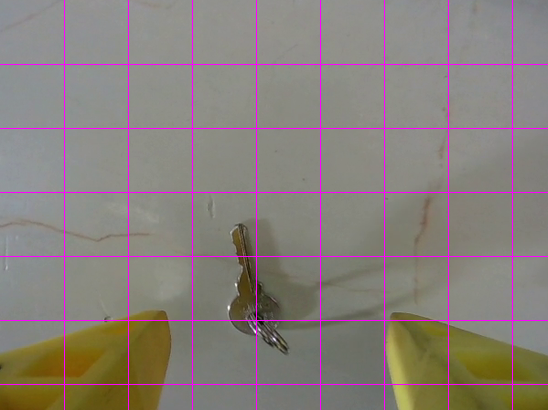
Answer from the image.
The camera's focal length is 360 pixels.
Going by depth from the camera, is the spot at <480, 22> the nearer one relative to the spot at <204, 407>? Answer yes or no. yes
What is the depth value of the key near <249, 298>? about 106mm
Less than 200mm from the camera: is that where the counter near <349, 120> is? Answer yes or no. yes
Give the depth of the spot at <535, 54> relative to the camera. about 87mm
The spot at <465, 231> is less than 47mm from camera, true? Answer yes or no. no
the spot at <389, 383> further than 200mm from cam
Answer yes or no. no
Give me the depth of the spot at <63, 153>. about 100mm
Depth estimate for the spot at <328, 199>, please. about 99mm
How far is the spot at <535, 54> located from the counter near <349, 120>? about 48mm
